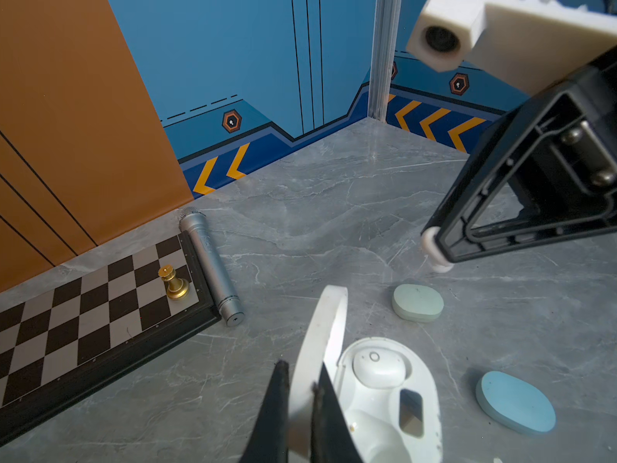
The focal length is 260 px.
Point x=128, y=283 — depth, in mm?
364 millimetres
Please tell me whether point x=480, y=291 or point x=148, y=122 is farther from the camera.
Point x=148, y=122
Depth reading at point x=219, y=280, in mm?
367 millimetres
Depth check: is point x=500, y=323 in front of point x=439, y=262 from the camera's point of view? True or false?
False
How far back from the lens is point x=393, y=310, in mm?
354 millimetres
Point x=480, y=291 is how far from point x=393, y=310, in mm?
124 millimetres
